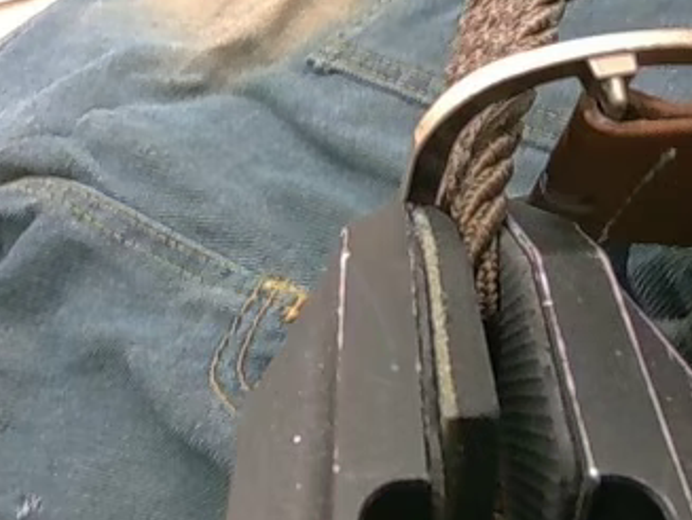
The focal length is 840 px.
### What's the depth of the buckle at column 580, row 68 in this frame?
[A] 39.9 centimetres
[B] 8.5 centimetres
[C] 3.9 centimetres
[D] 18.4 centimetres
B

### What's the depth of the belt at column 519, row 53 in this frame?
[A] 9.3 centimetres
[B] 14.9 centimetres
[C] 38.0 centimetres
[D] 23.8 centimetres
A

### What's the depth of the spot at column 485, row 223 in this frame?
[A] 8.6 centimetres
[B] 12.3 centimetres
A

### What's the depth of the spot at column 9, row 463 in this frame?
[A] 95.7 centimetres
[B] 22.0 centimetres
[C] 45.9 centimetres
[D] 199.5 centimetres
B

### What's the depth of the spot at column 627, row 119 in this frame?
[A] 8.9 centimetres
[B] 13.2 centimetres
A

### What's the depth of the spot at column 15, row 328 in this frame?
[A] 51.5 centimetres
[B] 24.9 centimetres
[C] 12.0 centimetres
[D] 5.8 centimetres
B

